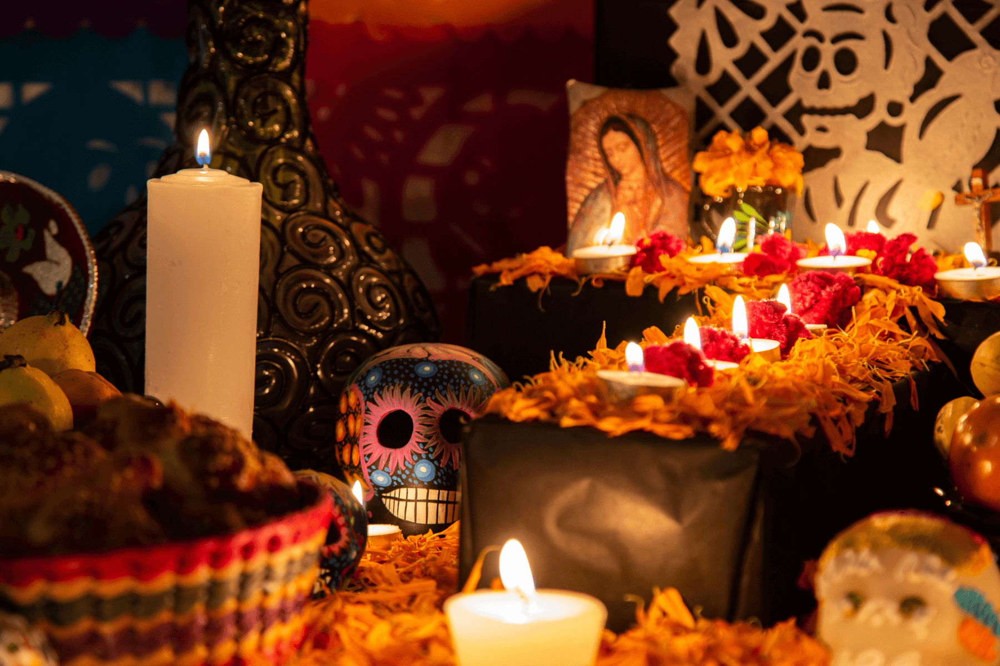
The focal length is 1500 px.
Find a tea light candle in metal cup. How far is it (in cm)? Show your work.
Position in the image: (637, 379)
Edge pixels: (597, 377), (686, 382)
Size in pixels = √((686 − 597)² + (382 − 377)²) = 89 px
True size ≈ 3.8 cm
Depth = focal length × true size / size in pixels = 1500 × 3.8 / 89 = 64.0 cm
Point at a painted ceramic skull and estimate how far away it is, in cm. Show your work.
Position in the image: (412, 429)
Edge pixels: (386, 521), (436, 346)
Size in pixels = √((436 − 386)² + (521 − 346)²) = 182 px
True size ≈ 9.8 cm
Depth = focal length × true size / size in pixels = 1500 × 9.8 / 182 = 80.8 cm
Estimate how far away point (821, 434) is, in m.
0.665
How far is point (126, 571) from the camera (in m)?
0.517
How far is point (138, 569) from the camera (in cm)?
51.9
